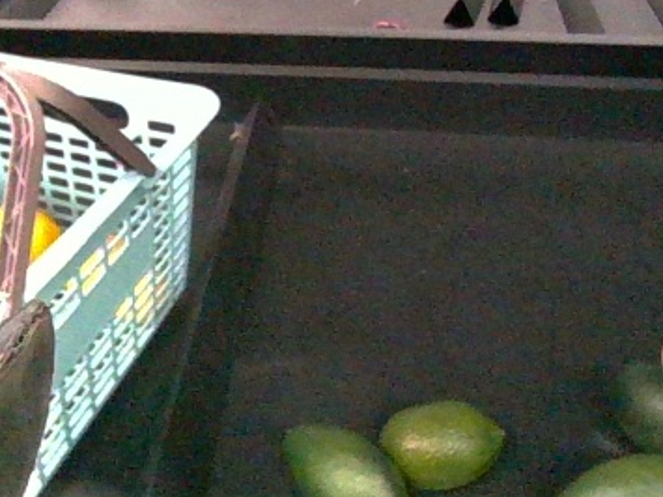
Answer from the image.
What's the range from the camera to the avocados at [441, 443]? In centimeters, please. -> approximately 51 cm
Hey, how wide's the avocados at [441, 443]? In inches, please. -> approximately 3 in
